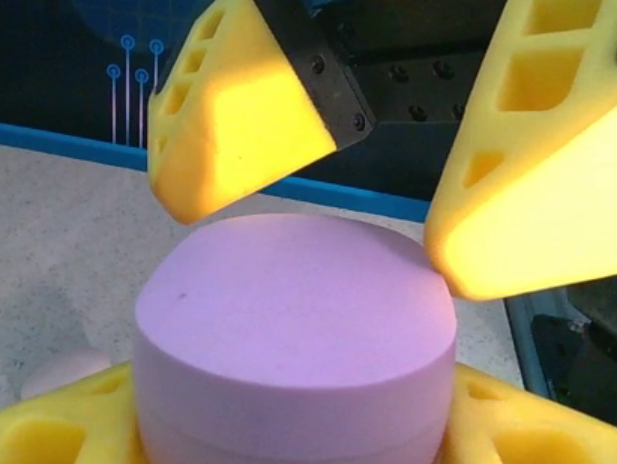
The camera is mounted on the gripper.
> Measure the straight-line distance from the spot at pixel (33, 272) to the spot at pixel (427, 6). (Unit: millimeters) Answer in a sentence.
It's about 442mm.
> Give me the range from the camera to the spot at pixel (33, 272). (Unit: millimeters) Answer in a sentence.
The spot at pixel (33, 272) sits about 491mm away.
> How much farther away does the spot at pixel (427, 6) sit than the spot at pixel (461, 266)? (Unit: millimeters) Tell me briefly.
by 67mm
> So how far away from us is the spot at pixel (107, 96) in this picture? (Unit: millimeters) Tell me briefly.
Roughly 721mm from the viewpoint.
> How far is the spot at pixel (99, 395) to the spot at pixel (24, 373)? (Unit: millimeters) Tell me briefly.
Best guess: 374mm.
> Report the depth value at the spot at pixel (99, 395). (Unit: millimeters) Tell me briefly.
Maybe 74mm.
> Depth reading at the spot at pixel (24, 373)? (Unit: millimeters) Answer in a sentence.
That's 400mm.
> What's the spatial distance between the spot at pixel (155, 335) and the spot at pixel (461, 266)? (Unit: millimeters) Tell me briefly.
Straight line: 43mm.
